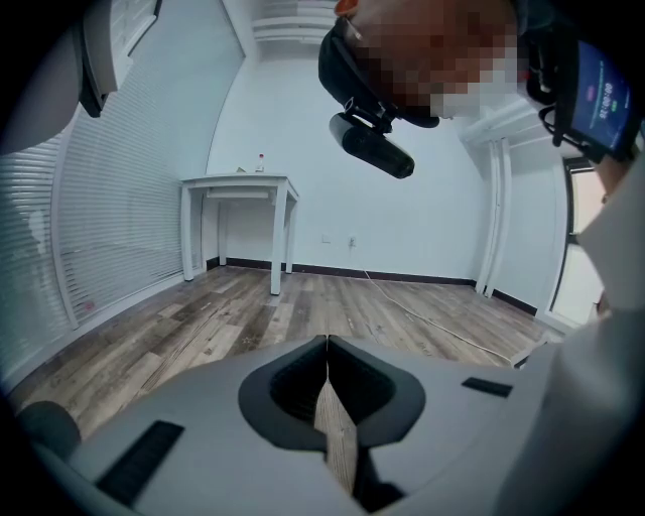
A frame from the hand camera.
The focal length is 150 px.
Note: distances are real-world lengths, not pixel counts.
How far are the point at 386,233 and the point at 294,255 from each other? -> 0.98 meters
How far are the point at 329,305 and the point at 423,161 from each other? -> 1.83 meters
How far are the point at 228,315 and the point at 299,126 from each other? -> 1.75 meters
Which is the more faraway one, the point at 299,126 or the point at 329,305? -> the point at 299,126
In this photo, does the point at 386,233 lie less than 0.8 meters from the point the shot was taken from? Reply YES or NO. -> NO
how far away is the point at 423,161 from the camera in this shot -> 1.38 meters
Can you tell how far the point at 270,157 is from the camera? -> 1.29 meters
